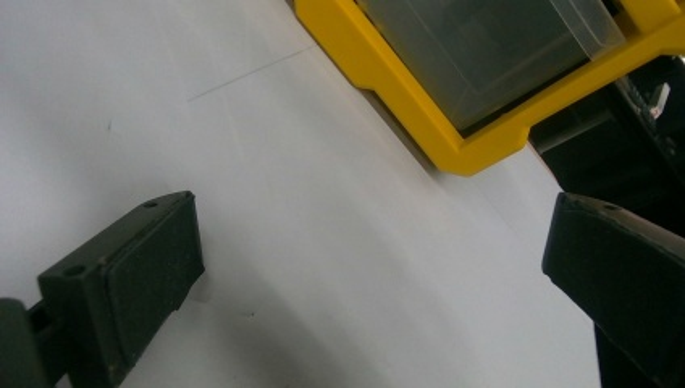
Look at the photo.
Guess how far the spot at pixel (88, 164) is from the lens. Roughly is fine. Answer in a sentence. -> From the viewpoint of this photo, the spot at pixel (88, 164) is 0.09 m away.
From where this photo was taken, how far away is the spot at pixel (139, 343)? Roughly is fine. Answer in a sentence. -> The spot at pixel (139, 343) has a depth from the camera of 0.06 m.
Using depth, how far is the spot at pixel (448, 151) from the spot at pixel (222, 159)? Roughly is fine. Answer in a sentence. -> Between the spot at pixel (448, 151) and the spot at pixel (222, 159), the distance is 0.12 m.
how far between the spot at pixel (588, 84) and the spot at pixel (139, 343)
Roughly is fine. Answer in a sentence. -> The real-world distance between the spot at pixel (588, 84) and the spot at pixel (139, 343) is approximately 0.18 m.
What's the distance from my viewpoint to the spot at pixel (222, 159)? Roughly is fine. Answer in a sentence. -> The scene depth at the spot at pixel (222, 159) is 0.12 m.
Can you tell how much farther the camera is from the spot at pixel (448, 151) than from the spot at pixel (417, 309)? Roughly is fine. Answer in a sentence. -> With the spot at pixel (417, 309) set to zero depth, the spot at pixel (448, 151) sits at 0.04 m.
I'd like the distance from the camera to the spot at pixel (454, 351). Roughly is fine. Answer in a sentence. -> Measured from the camera, the spot at pixel (454, 351) is 0.15 m away.
